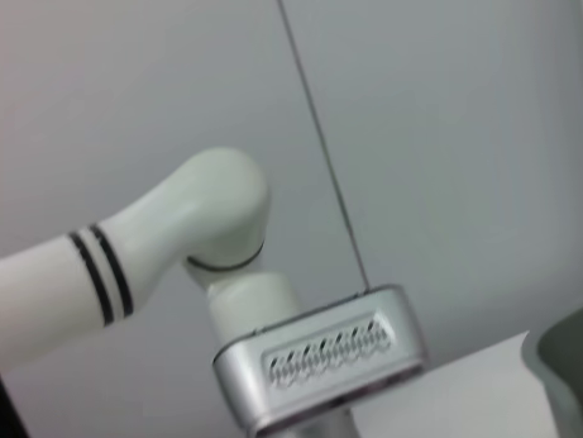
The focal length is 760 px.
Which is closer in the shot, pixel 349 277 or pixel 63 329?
pixel 63 329

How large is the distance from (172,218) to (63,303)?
0.239 ft

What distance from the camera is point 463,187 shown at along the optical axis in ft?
2.676

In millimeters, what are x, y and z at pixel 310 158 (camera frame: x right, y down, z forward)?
(19, -62, 783)

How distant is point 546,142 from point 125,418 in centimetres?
54.5

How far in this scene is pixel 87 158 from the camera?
2.486 feet

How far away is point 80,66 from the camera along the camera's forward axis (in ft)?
2.397

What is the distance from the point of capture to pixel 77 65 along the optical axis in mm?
730

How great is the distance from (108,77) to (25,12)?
89 mm

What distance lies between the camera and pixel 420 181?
807 millimetres

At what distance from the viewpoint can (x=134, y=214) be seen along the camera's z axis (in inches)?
17.50

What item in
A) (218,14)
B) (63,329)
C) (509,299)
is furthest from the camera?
(509,299)

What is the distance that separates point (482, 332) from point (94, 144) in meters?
0.473

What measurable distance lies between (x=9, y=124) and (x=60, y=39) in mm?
94

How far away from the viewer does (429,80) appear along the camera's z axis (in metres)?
0.772

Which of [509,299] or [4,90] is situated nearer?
[4,90]

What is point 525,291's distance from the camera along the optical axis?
867mm

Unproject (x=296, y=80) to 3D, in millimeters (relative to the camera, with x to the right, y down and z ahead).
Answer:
(5, -137, 756)

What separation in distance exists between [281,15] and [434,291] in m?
0.344

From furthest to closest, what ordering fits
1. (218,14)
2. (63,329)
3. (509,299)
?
1. (509,299)
2. (218,14)
3. (63,329)

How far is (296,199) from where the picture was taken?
2.610 ft

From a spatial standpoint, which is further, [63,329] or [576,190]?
[576,190]

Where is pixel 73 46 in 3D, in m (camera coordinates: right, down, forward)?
(-0.200, -0.160, 0.724)
